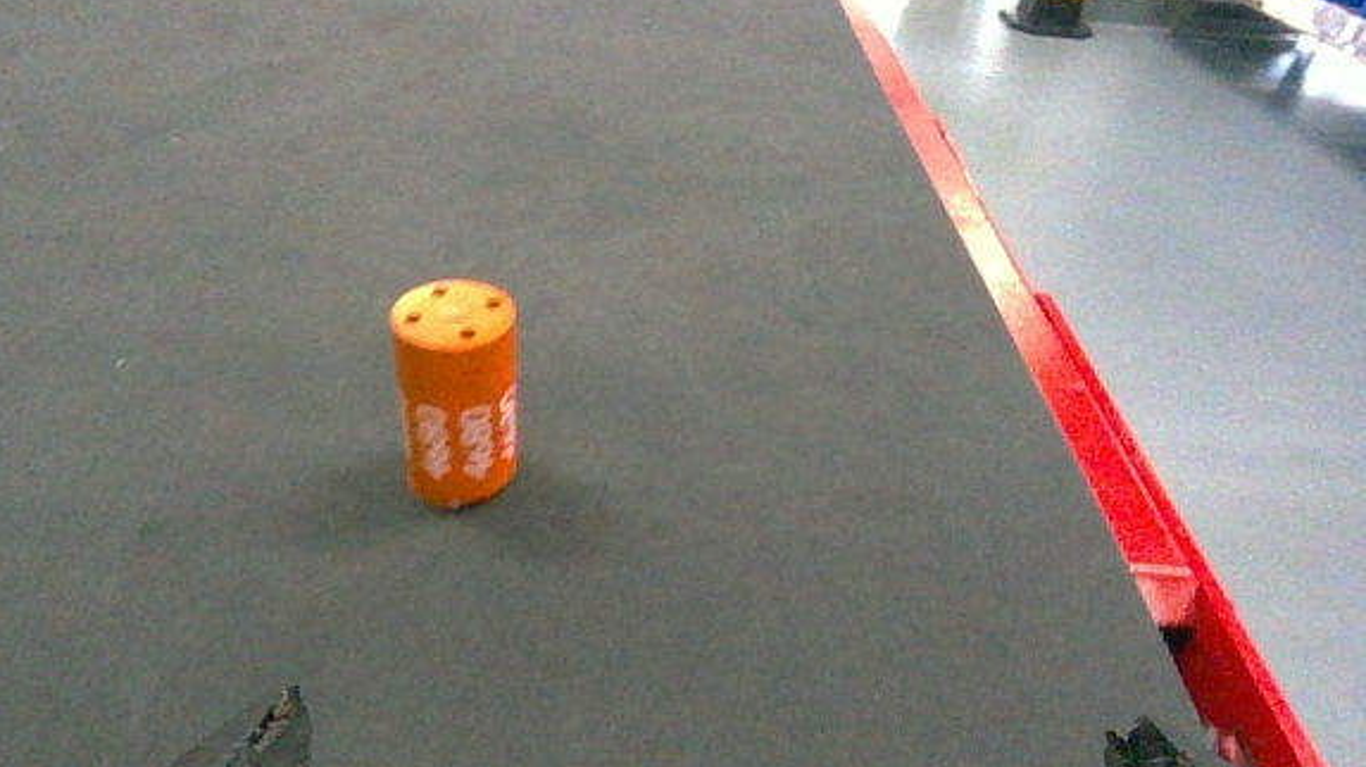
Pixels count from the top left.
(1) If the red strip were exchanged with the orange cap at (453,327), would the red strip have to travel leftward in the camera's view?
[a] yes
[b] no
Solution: [a] yes
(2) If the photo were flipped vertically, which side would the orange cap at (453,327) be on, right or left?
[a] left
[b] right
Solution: [a] left
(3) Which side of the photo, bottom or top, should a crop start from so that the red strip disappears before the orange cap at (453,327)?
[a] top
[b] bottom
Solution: [b] bottom
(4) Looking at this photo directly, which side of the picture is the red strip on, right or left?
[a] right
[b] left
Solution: [a] right
